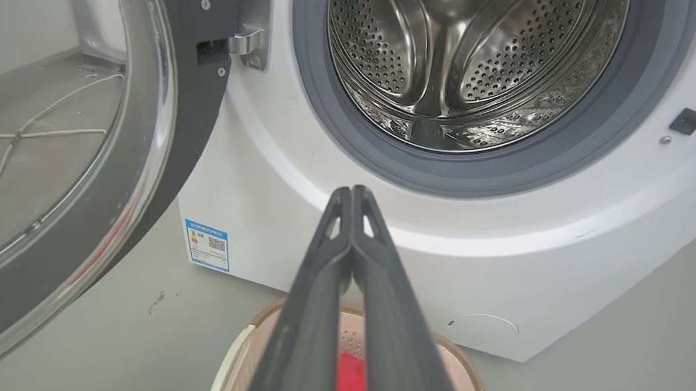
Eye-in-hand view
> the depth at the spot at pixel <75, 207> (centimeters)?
22.2
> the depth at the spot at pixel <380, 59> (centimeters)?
66.8
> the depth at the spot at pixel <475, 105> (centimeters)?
68.8
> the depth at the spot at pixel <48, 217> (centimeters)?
22.4
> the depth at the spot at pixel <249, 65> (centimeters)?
33.3
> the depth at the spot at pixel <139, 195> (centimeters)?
18.5
